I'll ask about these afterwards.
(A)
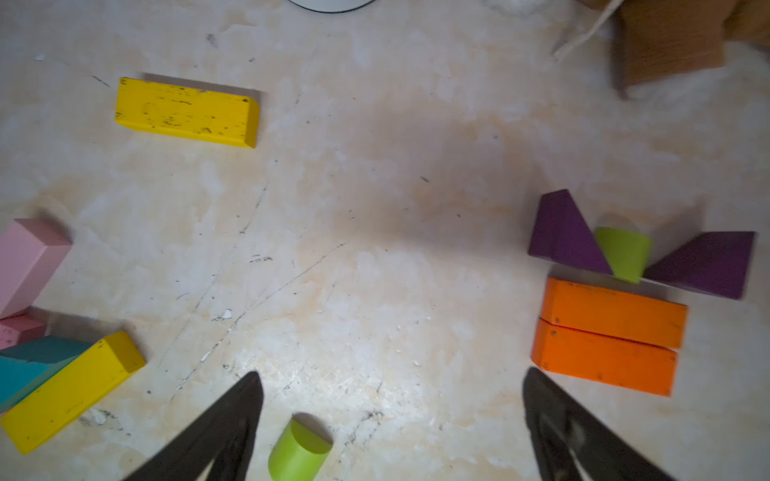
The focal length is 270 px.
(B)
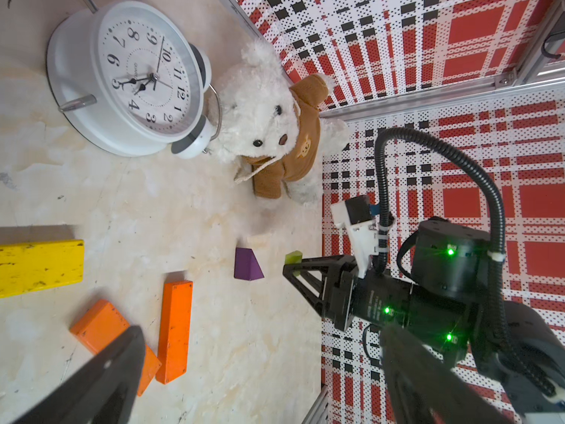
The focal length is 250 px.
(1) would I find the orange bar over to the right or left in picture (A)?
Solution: Right
